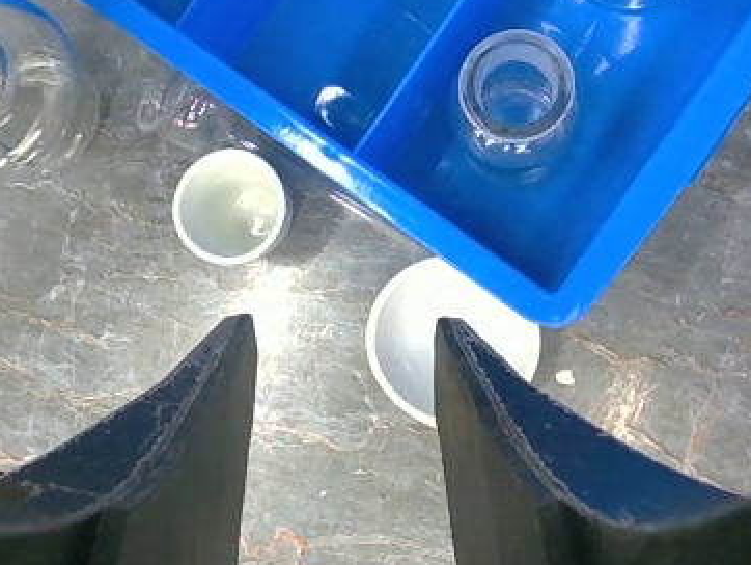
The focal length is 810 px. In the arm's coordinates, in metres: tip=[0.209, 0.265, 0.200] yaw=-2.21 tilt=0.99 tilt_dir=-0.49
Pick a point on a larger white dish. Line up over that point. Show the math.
Larger white dish: pixel (411, 345)
Going straight down, the gripper lands at: (450, 319)
Gap right in the image ≈ -0.013 m
Gap up in the image ≈ -0.010 m
Image right, in the arm's axes = (cos(yaw), sin(yaw)) = (cos(-2.21), sin(-2.21)) = (-0.597, -0.803)
Image up, in the arm's axes = (-sin(yaw), cos(yaw)) = (0.803, -0.597)
Move = gap right × image right + gap up × image up = -0.013 × (-0.597, -0.803) + (-0.010) × (0.803, -0.597) = (0.000, 0.016) m
Goal = tip + move = (0.209, 0.265) + (0.000, 0.016) = (0.209, 0.281) m
Length of the move = √(0.000² + 0.016²) = 0.016 m
Lined up already (within 0.02 m)? 0.016 < 0.02, so yes
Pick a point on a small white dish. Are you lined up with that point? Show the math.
Small white dish: pixel (233, 208)
Going straight down, the gripper lands at: (450, 319)
Gap right in the image ≈ -0.085 m
Gap up in the image ≈ 0.046 m
Image right, in the arm's axes = (cos(yaw), sin(yaw)) = (cos(-2.21), sin(-2.21)) = (-0.597, -0.803)
Image up, in the arm's axes = (-sin(yaw), cos(yaw)) = (0.803, -0.597)
Move = gap right × image right + gap up × image up = -0.085 × (-0.597, -0.803) + 0.046 × (0.803, -0.597) = (0.088, 0.041) m
Goal = tip + move = (0.209, 0.265) + (0.088, 0.041) = (0.297, 0.306) m
Length of the move = √(0.088² + 0.041²) = 0.097 m
Lined up (within 0.02 m)? 0.097 ≥ 0.02, so no
